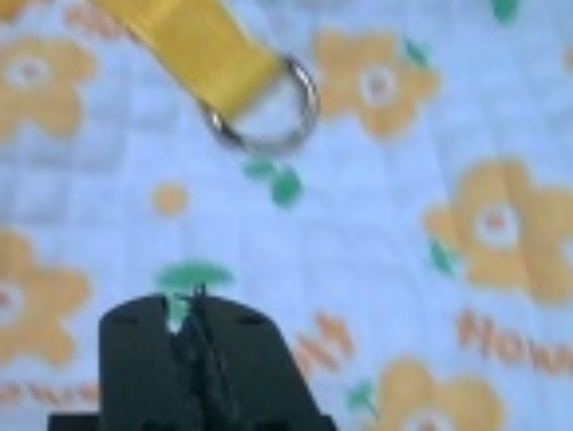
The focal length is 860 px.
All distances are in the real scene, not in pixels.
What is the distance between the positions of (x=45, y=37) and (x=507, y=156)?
0.095 meters

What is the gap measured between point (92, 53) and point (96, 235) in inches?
1.63

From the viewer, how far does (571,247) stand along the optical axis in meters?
0.171

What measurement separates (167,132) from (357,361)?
0.192 ft

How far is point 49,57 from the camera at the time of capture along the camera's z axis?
6.78 inches

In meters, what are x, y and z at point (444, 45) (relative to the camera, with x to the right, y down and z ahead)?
(0.031, -0.034, 0.194)

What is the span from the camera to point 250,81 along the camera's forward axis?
0.609ft

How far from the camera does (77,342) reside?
14.5cm

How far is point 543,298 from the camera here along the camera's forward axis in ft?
0.541

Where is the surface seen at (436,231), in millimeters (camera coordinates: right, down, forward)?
(27, 3, 170)

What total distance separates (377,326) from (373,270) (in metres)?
0.011

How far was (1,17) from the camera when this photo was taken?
0.600ft

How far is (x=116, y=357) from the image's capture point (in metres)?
0.091

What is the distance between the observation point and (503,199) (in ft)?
0.578

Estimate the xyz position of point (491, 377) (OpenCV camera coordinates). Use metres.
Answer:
(0.034, 0.028, 0.155)

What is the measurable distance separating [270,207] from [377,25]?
5.1cm

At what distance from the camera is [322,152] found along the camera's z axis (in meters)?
0.179
